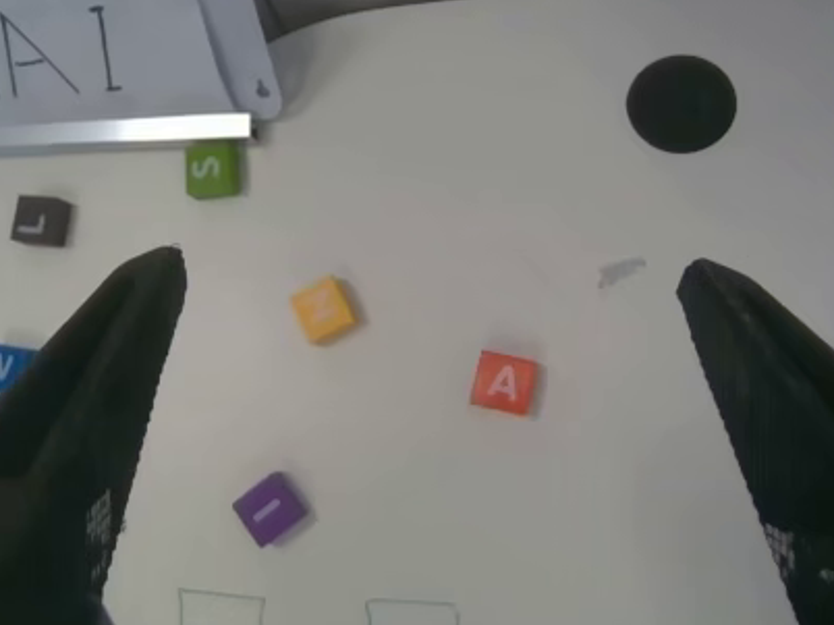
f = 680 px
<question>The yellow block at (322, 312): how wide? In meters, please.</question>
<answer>0.029 meters</answer>
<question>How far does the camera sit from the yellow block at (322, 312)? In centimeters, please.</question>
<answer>38.3 centimeters</answer>
